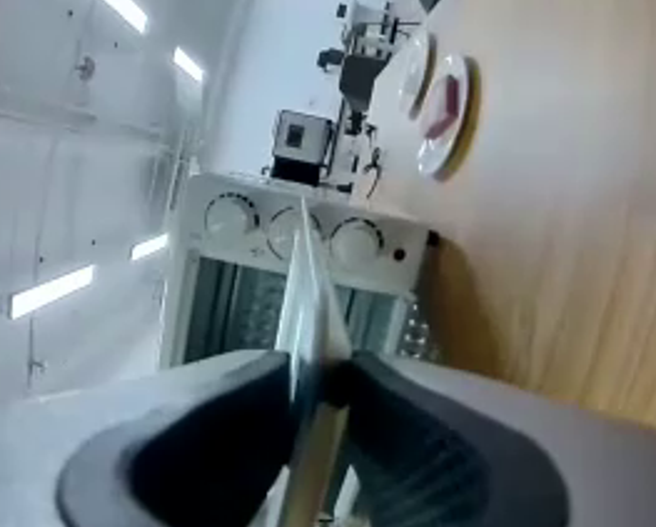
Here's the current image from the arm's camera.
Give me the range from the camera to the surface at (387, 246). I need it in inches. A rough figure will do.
Maybe 15 inches.
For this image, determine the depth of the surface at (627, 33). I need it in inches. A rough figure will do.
Approximately 6 inches.
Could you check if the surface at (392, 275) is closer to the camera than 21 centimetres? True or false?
false
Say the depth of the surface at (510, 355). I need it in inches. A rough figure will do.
Its depth is about 10 inches.
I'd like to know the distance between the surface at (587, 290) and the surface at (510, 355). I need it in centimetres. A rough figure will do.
About 8 centimetres, straight-line.
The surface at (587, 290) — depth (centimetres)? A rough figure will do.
About 19 centimetres.
